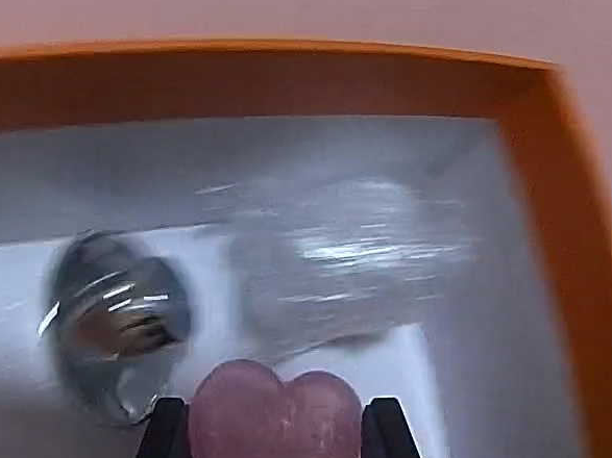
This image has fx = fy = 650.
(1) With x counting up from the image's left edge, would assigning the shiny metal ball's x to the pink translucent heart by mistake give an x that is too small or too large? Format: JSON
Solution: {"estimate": "too small"}
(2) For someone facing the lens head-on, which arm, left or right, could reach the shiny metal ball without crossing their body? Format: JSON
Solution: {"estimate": "right"}
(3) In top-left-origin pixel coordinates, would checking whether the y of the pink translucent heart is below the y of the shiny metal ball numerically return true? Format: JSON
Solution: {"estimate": "no"}
